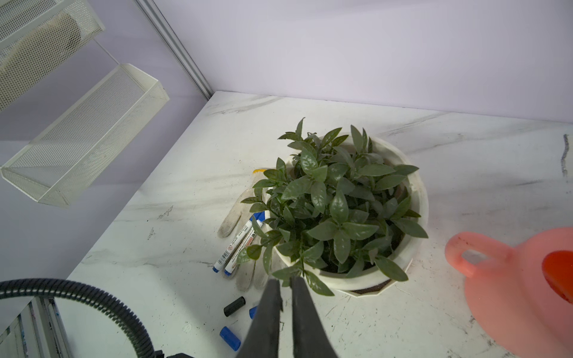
If this were one lens of a stereo pair, which would show the larger disparity between left and right images: the blue cap at (233, 342) or the pink watering can at (518, 285)?
the pink watering can
Which direction word would guide someone correctly about where the pink watering can at (518, 285) is relative to the blue cap at (233, 342), right or left?
right
Which direction, right or left from the camera's perspective, does the blue cap at (233, 342) travel if someone pushes it directly away from the pink watering can at (518, 285)?
left
With focus locked on the pink watering can at (518, 285), does the blue cap at (233, 342) sit in front of the focus or behind the focus?
behind the focus
